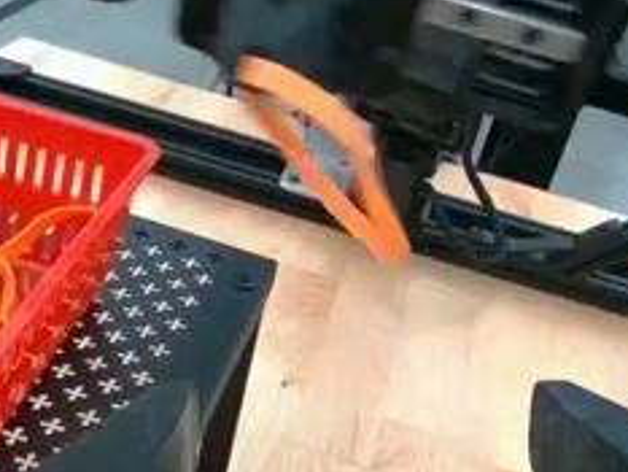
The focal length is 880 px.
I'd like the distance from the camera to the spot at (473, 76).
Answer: Looks like 10.8 inches.
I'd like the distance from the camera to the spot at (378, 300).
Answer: Looks like 23.6 inches.
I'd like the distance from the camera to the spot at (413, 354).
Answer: Looks like 21.8 inches.
